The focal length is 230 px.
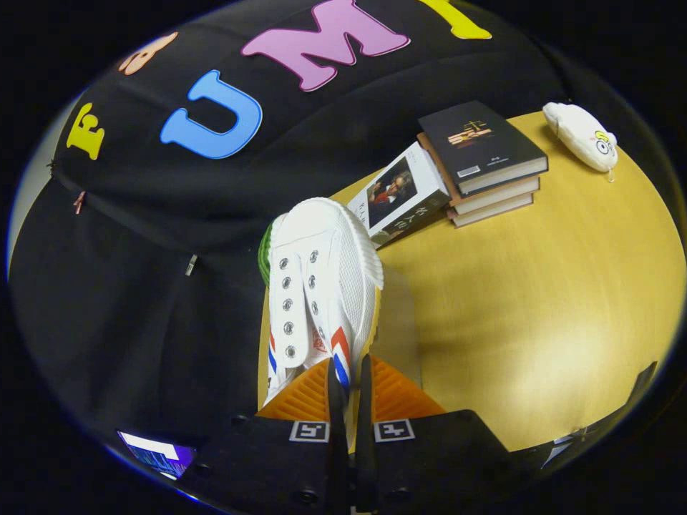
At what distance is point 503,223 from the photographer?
1.161 feet

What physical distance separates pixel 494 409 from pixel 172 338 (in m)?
1.123

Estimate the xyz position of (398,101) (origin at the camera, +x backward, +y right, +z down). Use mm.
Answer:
(-528, 152, -527)

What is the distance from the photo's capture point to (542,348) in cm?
22.0

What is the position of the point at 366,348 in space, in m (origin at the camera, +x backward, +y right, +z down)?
(-0.132, 0.013, 0.063)

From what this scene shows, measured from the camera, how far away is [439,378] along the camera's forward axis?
314 millimetres

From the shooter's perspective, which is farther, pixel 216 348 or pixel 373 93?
pixel 216 348

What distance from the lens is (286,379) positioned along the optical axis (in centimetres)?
12.7

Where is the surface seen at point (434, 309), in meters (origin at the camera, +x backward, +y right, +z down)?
(-0.384, 0.160, 0.104)

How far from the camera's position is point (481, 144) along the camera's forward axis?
0.309 metres

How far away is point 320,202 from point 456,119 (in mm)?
448

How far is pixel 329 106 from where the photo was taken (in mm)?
547

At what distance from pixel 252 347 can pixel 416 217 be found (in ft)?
3.377

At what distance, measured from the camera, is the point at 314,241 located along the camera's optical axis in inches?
6.28

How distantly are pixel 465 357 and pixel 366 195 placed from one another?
0.449 m

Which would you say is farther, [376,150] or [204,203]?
[204,203]

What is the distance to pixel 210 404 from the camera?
0.712 metres

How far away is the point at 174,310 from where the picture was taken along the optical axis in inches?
32.79

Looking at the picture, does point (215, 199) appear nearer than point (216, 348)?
Yes

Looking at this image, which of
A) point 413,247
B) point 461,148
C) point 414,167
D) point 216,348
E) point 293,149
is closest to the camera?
point 461,148

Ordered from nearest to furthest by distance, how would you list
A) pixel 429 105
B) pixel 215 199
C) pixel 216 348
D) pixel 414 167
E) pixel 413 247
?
pixel 414 167
pixel 413 247
pixel 429 105
pixel 215 199
pixel 216 348

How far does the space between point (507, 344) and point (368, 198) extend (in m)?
0.447

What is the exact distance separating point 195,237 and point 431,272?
100.9cm
